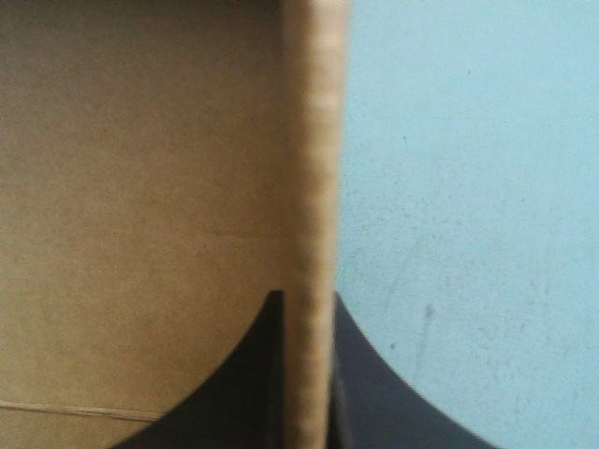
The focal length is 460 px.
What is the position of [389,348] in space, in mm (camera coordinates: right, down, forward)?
(68, 108, 344)

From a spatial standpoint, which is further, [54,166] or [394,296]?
[394,296]

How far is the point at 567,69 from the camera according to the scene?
412mm

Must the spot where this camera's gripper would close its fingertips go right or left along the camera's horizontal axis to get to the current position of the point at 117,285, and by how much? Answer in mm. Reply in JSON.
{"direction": "left", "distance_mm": 70}

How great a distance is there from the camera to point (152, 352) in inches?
7.13

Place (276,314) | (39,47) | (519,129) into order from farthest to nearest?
(519,129) → (39,47) → (276,314)

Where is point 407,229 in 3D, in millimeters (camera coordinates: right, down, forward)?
(88, 22, 373)

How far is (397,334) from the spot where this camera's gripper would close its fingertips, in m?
0.246

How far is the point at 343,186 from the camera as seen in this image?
0.388 m

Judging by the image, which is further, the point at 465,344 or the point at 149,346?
the point at 465,344

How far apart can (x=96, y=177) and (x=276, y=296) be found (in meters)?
0.091

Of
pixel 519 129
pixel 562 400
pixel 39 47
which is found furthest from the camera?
pixel 519 129

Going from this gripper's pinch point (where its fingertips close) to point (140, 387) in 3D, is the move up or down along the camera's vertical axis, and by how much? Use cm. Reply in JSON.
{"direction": "down", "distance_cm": 4.1}

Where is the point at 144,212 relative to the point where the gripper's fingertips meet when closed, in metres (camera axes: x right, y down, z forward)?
(-0.058, -0.028, 0.048)

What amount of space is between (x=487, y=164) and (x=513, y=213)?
4.6 centimetres

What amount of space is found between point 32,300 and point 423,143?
314 mm

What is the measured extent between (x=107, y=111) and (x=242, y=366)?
113mm

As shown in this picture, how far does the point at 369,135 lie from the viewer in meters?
0.401

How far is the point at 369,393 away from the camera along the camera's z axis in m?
0.075

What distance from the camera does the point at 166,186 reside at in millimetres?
167

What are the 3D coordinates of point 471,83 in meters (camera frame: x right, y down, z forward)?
(0.153, -0.105, 0.412)

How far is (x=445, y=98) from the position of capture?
0.409 m

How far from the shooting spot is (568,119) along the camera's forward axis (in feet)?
1.301

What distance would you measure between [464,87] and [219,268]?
0.321 m

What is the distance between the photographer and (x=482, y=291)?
1.165 ft

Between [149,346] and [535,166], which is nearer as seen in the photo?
[149,346]

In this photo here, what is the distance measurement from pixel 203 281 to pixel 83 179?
0.187ft
